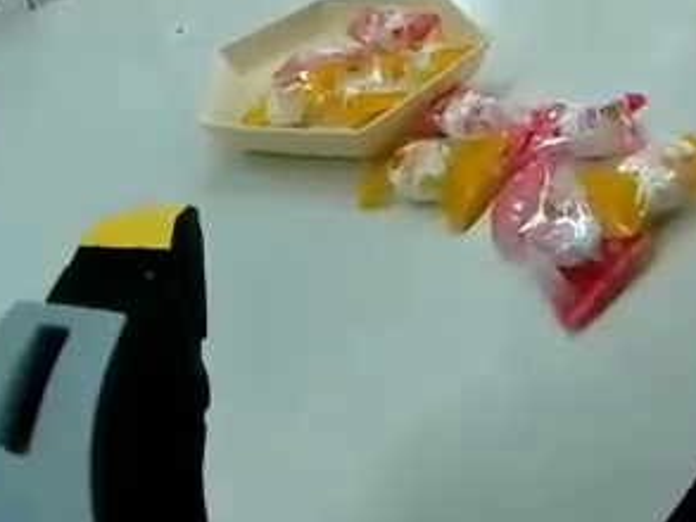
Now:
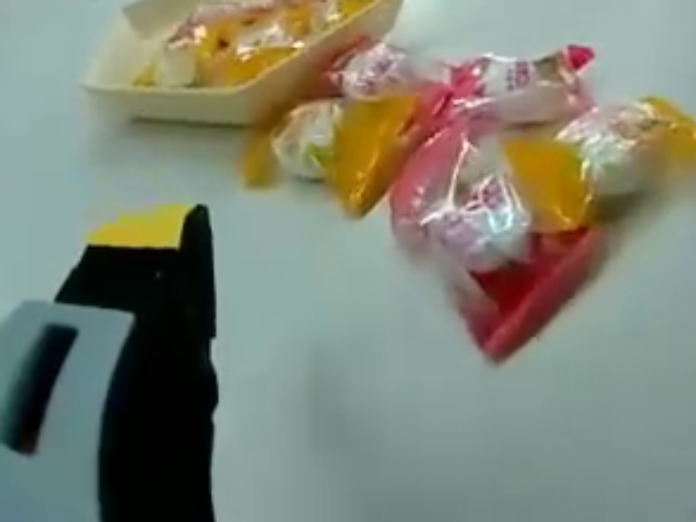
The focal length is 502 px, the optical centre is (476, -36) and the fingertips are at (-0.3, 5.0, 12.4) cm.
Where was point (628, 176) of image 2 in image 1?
[671, 198]
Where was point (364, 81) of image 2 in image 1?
[462, 123]
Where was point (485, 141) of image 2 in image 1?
[563, 170]
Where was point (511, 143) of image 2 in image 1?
[583, 172]
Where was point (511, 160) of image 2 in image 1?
[584, 185]
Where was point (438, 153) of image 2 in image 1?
[528, 180]
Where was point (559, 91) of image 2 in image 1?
[620, 131]
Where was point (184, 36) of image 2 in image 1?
[294, 81]
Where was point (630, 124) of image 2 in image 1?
[674, 158]
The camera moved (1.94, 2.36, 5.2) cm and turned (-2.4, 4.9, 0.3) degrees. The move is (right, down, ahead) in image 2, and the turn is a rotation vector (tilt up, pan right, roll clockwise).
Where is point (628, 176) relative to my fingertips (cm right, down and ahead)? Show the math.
Same point in image 1: (671, 198)
Lens distortion: too large to triangulate
Estimated depth ≈ 14.6 cm
Right of the camera ≈ 4.9 cm
Down from the camera ≈ 6.8 cm
From the fingertips = (right, down, depth) - fingertips = (4.9, 6.8, 14.6) - (-0.3, 5.0, 12.4) = (5.2, 1.8, 2.2) cm
Is that point where the fingertips would close? no
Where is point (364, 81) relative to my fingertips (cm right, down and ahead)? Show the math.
Same point in image 1: (462, 123)
Lens distortion: too large to triangulate
Estimated depth ≈ 21.4 cm
Right of the camera ≈ -4.9 cm
Down from the camera ≈ 5.2 cm
From the fingertips = (right, down, depth) - fingertips = (-4.9, 5.2, 21.4) - (-0.3, 5.0, 12.4) = (-4.6, 0.2, 9.0) cm
Is that point where the fingertips would close? no
